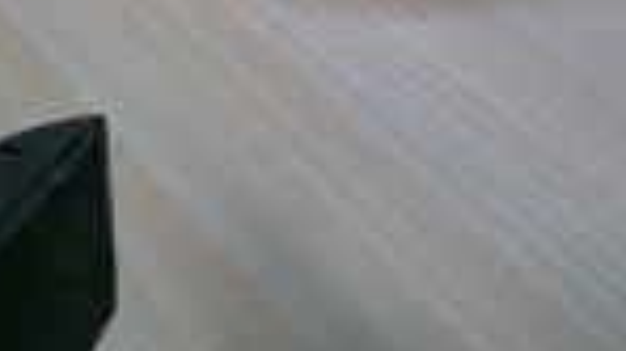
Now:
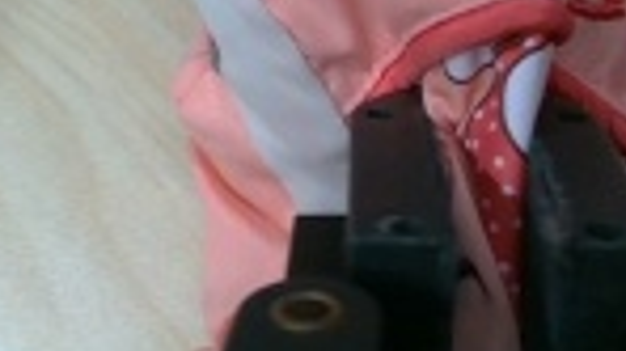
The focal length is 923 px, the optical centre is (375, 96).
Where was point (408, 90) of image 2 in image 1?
out of view
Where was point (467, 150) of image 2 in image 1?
out of view
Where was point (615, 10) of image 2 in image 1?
out of view
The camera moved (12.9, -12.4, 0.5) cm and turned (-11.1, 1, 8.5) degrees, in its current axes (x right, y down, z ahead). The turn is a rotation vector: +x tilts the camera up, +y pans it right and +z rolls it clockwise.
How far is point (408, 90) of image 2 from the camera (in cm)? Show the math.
Same point in image 1: out of view, so can't triangulate
Estimated depth ≈ 10.1 cm
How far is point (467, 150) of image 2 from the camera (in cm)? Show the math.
Same point in image 1: out of view, so can't triangulate
Estimated depth ≈ 9.5 cm
